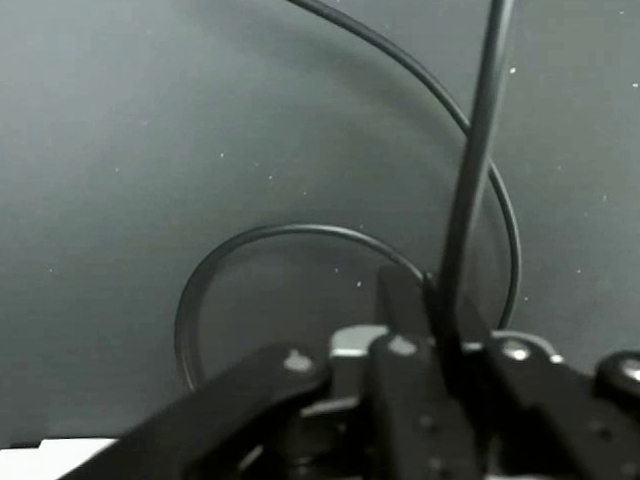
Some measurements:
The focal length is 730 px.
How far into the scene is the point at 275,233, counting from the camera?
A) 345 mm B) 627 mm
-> A
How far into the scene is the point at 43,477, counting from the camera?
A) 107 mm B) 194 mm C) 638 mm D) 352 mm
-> D
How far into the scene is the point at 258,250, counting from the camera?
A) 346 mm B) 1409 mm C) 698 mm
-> A
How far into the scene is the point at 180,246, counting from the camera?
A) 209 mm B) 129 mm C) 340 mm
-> C
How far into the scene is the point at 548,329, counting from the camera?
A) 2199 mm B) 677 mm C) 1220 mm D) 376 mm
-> D
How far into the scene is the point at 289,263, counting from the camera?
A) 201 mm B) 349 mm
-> B
